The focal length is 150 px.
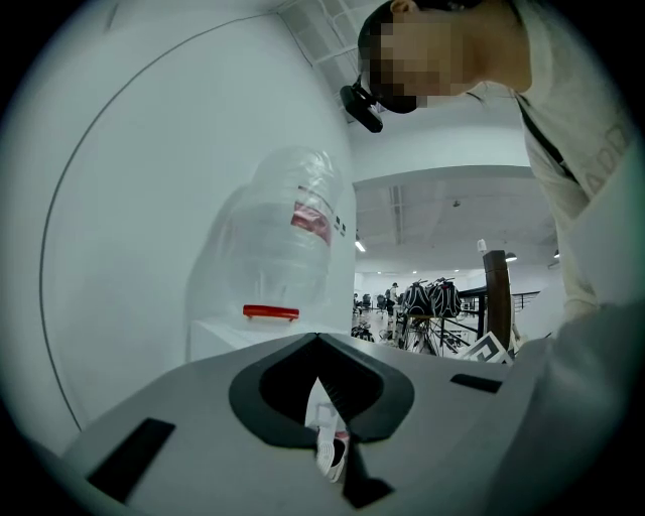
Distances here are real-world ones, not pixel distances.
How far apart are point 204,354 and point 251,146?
2.117ft

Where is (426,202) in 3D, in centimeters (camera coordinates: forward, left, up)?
(336.9, -273.0, 143.0)

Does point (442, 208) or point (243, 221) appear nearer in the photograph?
point (243, 221)

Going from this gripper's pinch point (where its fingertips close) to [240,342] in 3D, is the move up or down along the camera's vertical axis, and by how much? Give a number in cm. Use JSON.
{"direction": "down", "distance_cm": 9.9}

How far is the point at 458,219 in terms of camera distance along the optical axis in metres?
3.578

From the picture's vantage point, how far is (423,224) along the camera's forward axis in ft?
13.767

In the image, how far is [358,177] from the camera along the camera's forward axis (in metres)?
1.655

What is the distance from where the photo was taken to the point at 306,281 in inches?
12.94

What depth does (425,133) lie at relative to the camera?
4.459 ft

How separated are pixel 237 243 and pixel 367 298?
6352mm

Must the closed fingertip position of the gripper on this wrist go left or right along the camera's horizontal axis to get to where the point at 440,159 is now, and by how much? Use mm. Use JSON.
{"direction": "right", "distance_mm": 1310}

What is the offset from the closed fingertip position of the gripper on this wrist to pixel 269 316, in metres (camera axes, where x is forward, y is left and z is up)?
(0.186, 0.117, -0.072)

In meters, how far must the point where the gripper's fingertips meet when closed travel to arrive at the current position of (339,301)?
1.075

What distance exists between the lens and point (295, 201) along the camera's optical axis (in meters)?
0.313

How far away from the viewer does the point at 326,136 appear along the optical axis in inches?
41.76

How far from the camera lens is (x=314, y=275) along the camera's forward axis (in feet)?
1.133

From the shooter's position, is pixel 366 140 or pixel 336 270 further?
pixel 366 140

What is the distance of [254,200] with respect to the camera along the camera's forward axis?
313 millimetres

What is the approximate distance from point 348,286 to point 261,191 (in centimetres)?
116.4

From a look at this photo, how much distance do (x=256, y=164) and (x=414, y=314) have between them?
2491 mm

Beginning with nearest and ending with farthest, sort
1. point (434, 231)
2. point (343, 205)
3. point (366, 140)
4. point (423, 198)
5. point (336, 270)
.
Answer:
1. point (336, 270)
2. point (343, 205)
3. point (366, 140)
4. point (423, 198)
5. point (434, 231)

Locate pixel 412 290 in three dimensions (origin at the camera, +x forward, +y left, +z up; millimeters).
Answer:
(2081, -1381, -516)

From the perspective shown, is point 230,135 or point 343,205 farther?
point 343,205

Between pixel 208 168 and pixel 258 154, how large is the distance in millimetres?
224

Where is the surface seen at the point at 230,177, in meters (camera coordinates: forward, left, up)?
(0.393, 0.280, 0.242)

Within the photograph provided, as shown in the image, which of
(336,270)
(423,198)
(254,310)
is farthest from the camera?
(423,198)

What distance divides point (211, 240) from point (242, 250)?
0.442 feet
